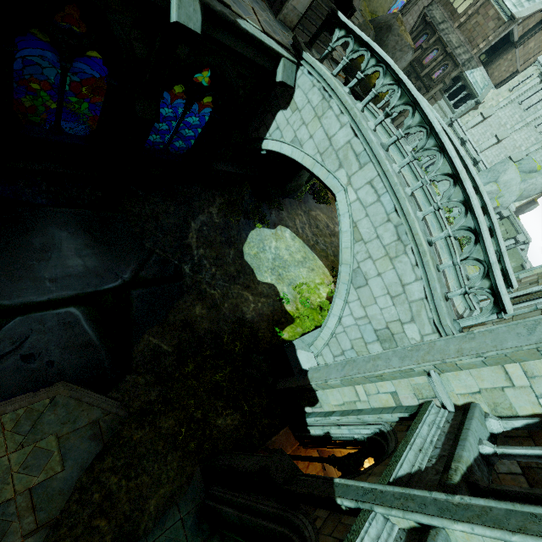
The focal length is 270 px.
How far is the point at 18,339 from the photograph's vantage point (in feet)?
21.6

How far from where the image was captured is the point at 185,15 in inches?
218

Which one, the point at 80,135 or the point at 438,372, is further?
the point at 80,135

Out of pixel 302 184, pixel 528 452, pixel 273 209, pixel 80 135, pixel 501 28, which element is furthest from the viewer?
pixel 501 28

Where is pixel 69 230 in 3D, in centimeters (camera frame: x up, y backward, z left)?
(123, -830, 616)

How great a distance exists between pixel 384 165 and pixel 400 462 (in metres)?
6.33

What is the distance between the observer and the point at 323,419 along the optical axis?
844 centimetres

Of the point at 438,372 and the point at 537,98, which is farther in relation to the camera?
the point at 537,98

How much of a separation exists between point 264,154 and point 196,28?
4.55 metres

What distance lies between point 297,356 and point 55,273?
759 centimetres

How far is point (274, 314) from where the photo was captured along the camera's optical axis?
11.4m

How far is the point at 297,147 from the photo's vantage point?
27.8 feet

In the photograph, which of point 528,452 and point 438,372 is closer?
point 528,452

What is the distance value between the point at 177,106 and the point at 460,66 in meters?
32.9

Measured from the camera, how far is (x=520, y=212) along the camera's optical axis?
118 feet

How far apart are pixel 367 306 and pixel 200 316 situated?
5.69 m

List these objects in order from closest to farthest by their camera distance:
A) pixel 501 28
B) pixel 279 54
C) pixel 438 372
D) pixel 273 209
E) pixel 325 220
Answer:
pixel 438 372 < pixel 279 54 < pixel 273 209 < pixel 325 220 < pixel 501 28

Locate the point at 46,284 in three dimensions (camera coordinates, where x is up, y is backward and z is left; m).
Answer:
(-0.36, -7.37, 6.12)

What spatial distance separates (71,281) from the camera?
7773mm

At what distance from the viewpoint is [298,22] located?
8.68 meters

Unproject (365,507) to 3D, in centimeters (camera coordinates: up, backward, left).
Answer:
(-361, -413, -144)

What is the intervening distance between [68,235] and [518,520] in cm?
1103

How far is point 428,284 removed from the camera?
645 cm
